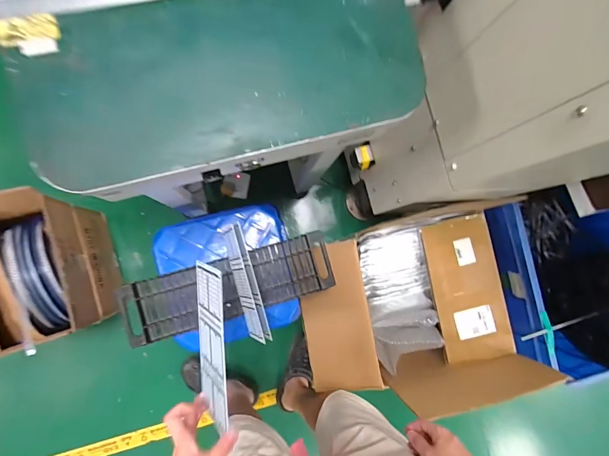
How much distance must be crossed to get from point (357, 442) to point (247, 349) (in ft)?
2.281

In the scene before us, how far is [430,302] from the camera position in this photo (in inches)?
40.24

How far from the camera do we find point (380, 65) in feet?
1.310

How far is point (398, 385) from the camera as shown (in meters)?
1.160

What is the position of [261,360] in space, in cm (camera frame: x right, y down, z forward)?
(-15.3, 47.7, 127.4)

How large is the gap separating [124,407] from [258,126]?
49.23 inches

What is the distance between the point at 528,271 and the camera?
3.376 feet

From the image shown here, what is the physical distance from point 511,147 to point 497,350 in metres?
0.743

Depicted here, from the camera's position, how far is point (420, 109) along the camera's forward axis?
0.677 metres

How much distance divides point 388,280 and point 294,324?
42.0 centimetres

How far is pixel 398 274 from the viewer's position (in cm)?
101.5

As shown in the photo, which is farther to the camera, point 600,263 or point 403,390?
point 403,390

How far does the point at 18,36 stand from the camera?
1.183 ft

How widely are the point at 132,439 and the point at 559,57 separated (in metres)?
1.506

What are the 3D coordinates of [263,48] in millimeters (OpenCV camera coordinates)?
(-45, -199, 392)

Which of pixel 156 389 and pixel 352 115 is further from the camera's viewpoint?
pixel 156 389

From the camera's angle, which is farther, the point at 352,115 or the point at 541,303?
the point at 541,303

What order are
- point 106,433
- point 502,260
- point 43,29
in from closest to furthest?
point 43,29 → point 502,260 → point 106,433

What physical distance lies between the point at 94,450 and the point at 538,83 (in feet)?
5.106

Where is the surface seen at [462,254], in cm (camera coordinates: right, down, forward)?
(45.2, 7.6, 101.4)

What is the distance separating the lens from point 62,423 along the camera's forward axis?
126.6cm

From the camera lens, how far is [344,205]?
1375mm

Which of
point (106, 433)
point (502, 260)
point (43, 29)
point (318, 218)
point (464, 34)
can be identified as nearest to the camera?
point (43, 29)
